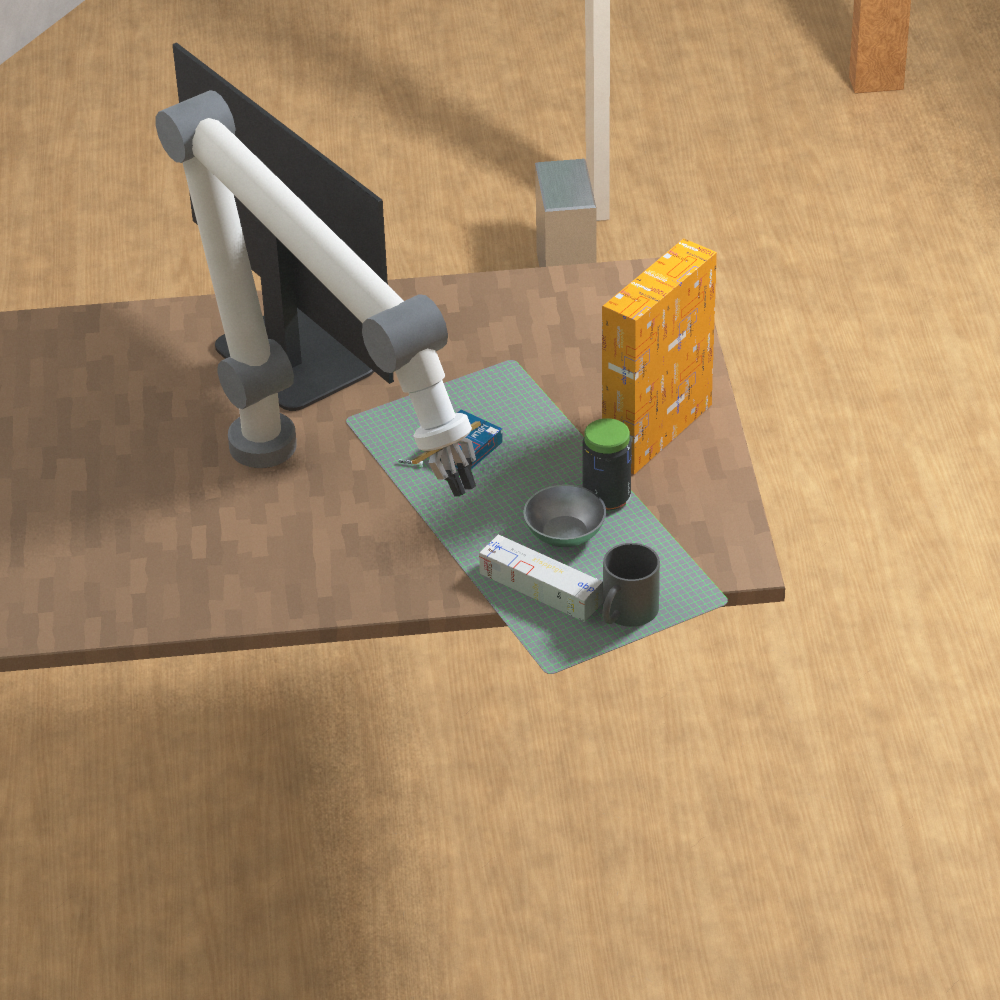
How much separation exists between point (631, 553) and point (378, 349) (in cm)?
50.2

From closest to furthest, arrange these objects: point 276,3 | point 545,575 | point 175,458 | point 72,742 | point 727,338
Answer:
point 545,575
point 175,458
point 72,742
point 727,338
point 276,3

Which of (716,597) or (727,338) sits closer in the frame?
(716,597)

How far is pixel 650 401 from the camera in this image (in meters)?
4.10

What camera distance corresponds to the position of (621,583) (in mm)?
3864

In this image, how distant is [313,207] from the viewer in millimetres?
4096

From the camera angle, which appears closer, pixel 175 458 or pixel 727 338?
pixel 175 458

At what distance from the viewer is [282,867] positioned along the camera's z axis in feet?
15.37

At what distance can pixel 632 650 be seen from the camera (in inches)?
198.64

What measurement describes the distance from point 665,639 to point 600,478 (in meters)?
1.06

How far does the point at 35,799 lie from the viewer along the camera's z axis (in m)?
4.81

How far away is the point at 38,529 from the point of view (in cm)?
409.4

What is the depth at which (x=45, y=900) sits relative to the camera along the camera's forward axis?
4.64 meters

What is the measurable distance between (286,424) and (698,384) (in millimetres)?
607

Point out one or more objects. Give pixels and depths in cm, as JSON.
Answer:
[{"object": "box", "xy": [541, 577], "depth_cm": 393.2}, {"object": "jar", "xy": [607, 461], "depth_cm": 402.5}]

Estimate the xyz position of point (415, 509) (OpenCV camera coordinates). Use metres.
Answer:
(-0.121, 0.014, 4.106)

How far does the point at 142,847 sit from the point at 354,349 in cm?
103.0

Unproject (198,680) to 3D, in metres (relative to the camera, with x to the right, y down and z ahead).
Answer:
(-0.528, 0.316, 5.014)
